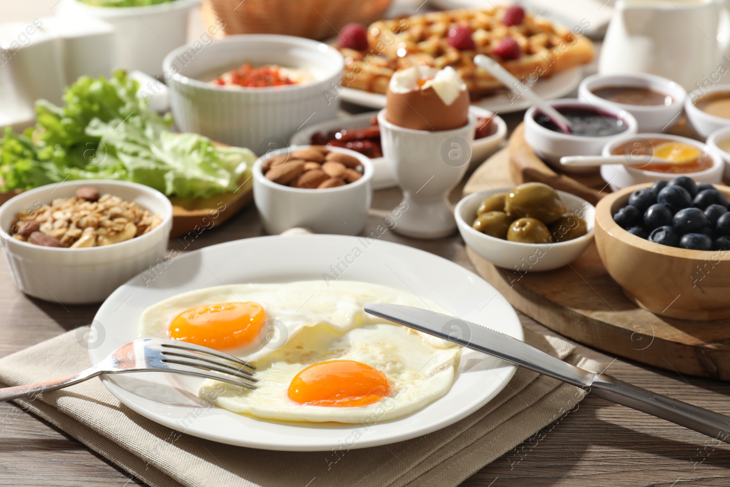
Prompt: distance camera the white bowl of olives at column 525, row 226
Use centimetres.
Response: 63.3 cm

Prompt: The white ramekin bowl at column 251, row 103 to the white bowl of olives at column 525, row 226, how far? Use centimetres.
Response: 26.4 cm

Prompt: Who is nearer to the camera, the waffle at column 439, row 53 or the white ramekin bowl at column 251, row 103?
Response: the white ramekin bowl

